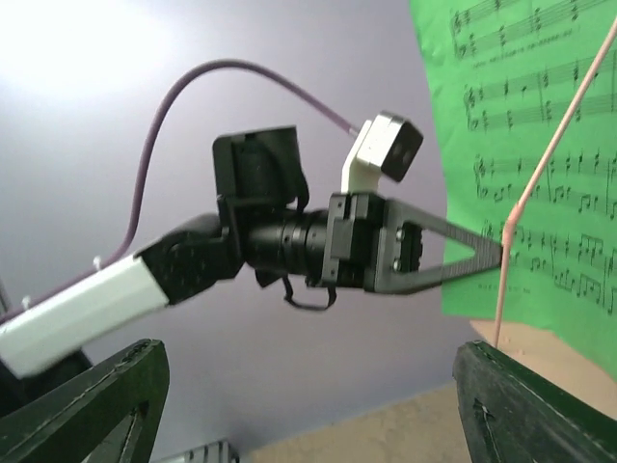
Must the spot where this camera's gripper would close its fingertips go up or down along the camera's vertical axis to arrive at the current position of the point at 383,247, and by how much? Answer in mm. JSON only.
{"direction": "up", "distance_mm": 21}

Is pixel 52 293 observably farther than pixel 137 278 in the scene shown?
Yes

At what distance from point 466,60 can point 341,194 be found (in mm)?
112

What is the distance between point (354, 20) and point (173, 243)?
0.55 m

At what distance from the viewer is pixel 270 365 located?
76.8 cm

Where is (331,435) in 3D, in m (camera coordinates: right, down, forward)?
(0.044, 0.406, 0.740)

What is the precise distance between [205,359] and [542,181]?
68.7 centimetres

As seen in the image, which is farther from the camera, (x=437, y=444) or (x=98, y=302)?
(x=437, y=444)

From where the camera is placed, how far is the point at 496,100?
21.8 centimetres

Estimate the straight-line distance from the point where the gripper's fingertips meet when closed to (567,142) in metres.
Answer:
0.17

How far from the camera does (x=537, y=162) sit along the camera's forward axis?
8.08 inches

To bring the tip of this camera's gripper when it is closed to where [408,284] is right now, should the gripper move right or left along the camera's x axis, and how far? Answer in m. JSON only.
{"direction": "right", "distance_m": 0.065}

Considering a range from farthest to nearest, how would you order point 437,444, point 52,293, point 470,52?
point 437,444
point 52,293
point 470,52

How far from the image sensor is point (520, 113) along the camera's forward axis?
0.21m

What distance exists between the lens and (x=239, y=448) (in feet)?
2.59

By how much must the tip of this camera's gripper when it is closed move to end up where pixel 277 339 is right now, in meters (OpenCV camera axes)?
(-0.064, 0.187, 0.664)

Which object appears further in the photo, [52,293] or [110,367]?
[52,293]

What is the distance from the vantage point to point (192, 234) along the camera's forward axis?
31.8cm

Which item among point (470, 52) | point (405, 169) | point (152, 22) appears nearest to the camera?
point (470, 52)

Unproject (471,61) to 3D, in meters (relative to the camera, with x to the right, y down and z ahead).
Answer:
(0.099, -0.102, 0.226)

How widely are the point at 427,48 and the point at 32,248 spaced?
69.3 cm

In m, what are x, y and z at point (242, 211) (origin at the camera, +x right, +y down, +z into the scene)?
(-0.057, -0.015, 0.327)

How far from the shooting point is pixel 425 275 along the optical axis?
0.25m

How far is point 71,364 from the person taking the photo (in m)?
0.41

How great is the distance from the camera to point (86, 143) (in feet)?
2.04

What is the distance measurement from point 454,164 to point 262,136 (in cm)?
14.6

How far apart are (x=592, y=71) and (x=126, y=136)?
643 mm
